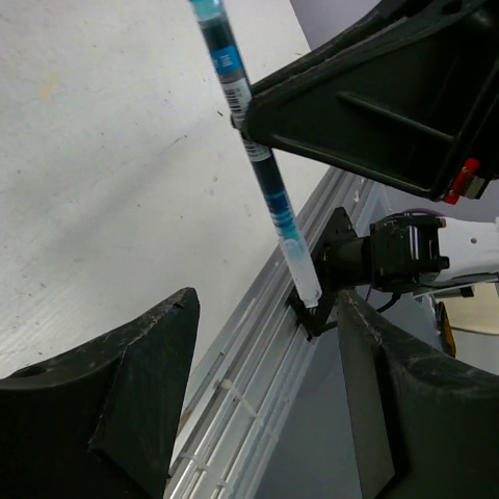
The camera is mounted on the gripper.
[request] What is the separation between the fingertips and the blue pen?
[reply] 8.9cm
